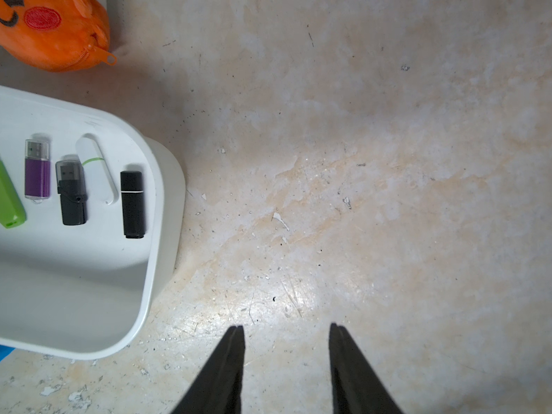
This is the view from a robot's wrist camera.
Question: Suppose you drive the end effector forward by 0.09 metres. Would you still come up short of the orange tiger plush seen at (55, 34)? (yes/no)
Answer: yes

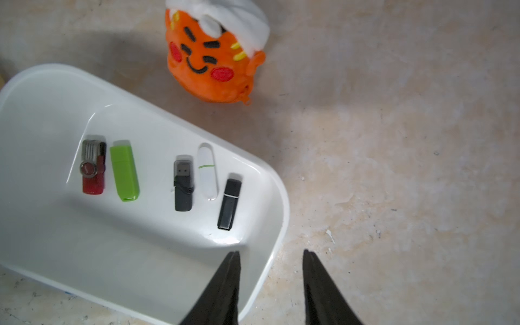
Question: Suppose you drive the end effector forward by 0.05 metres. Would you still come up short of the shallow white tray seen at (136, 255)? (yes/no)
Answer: yes

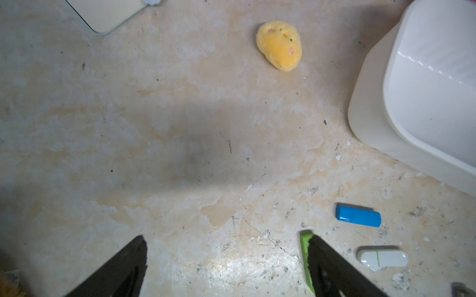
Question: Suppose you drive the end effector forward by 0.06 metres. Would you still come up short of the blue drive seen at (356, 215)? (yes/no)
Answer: yes

